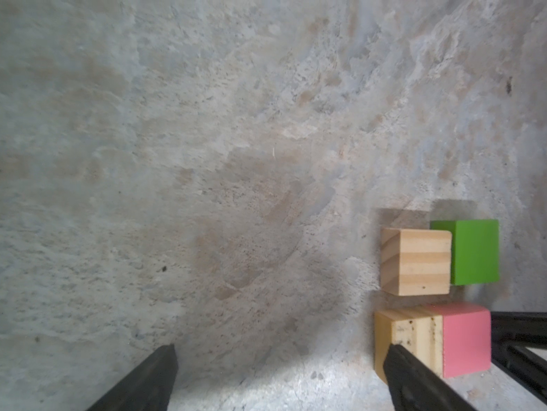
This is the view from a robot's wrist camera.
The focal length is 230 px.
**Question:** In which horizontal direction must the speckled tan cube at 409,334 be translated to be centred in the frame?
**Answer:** left

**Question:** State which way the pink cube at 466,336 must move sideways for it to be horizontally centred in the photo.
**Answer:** left

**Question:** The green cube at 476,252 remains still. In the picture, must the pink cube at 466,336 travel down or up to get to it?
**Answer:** up

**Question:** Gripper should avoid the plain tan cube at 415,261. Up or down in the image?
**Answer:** down

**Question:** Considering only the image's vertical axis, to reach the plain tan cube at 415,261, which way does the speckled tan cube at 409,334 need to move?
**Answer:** up

